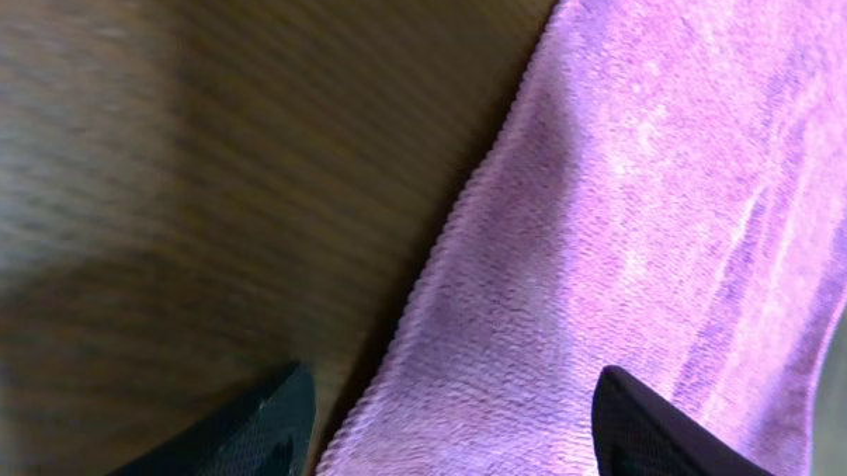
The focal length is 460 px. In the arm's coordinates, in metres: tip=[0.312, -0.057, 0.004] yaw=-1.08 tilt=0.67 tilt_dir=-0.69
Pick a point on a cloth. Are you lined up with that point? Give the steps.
Cloth: at (672, 215)
Spot straight below the gripper: (408, 356)
Gap right in the picture ≈ 0.109 m
Gap up in the picture ≈ 0.022 m
Picture right, in the arm's axes = (cos(yaw), sin(yaw)) = (cos(-1.08), sin(-1.08)) = (0.471, -0.882)
Picture up, in the arm's axes = (-sin(yaw), cos(yaw)) = (0.882, 0.471)
Move = gap right × picture right + gap up × picture up = 0.109 × (0.471, -0.882) + 0.022 × (0.882, 0.471) = (0.071, -0.086) m
Target = tip + move = (0.312, -0.057) + (0.071, -0.086) = (0.383, -0.143) m
Length of the move = √(0.071² + (-0.086)²) = 0.112 m
Lined up (within 0.02 m)? 0.112 ≥ 0.02, so no
